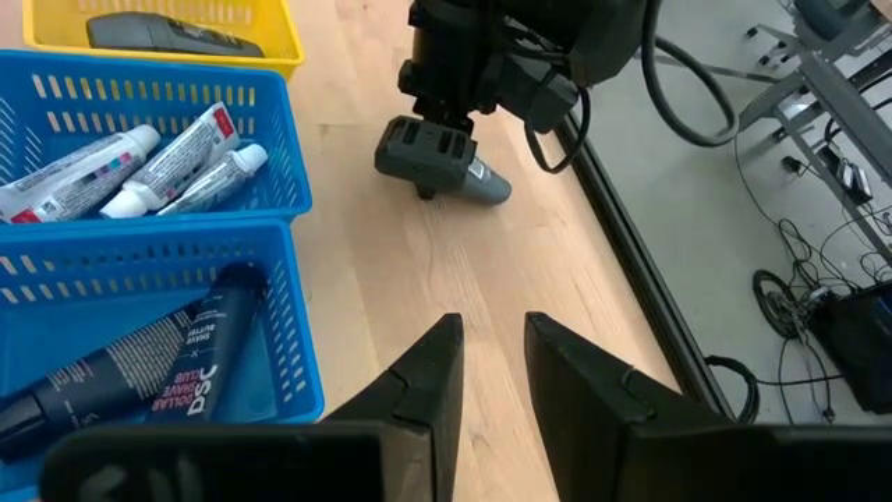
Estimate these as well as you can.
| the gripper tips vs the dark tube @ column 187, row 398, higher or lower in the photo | higher |
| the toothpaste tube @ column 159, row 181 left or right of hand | left |
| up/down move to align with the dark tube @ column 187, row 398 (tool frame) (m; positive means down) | 0.082 |
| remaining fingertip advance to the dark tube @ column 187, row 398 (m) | 0.076 |
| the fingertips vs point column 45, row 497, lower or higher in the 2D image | higher |
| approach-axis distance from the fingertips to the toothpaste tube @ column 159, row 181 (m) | 0.173 |
